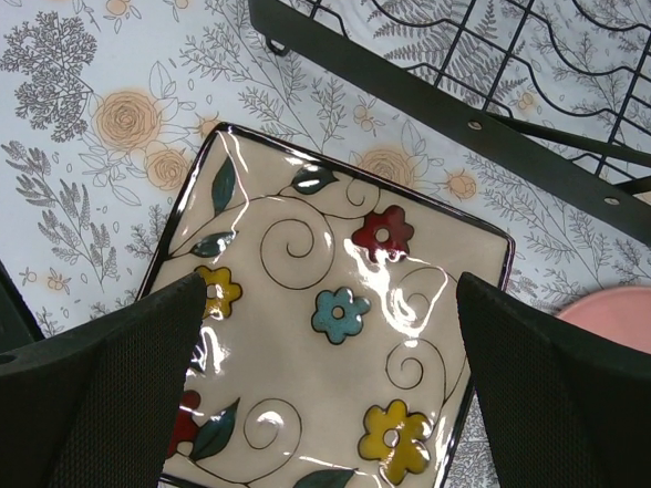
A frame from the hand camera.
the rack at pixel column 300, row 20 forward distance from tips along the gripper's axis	0.15 m
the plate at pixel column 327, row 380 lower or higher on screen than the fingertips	lower
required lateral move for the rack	left
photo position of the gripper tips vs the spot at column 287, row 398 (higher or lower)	higher
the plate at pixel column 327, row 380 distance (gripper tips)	0.14 m
